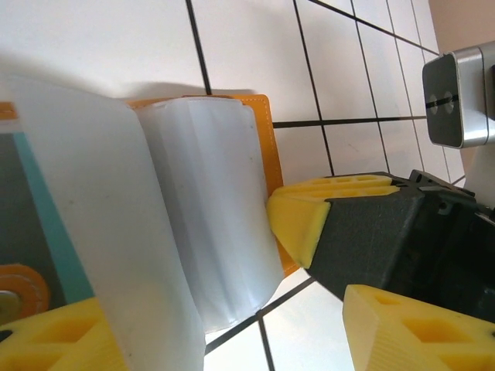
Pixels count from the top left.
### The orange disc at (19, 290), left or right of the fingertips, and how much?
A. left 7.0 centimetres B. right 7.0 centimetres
A.

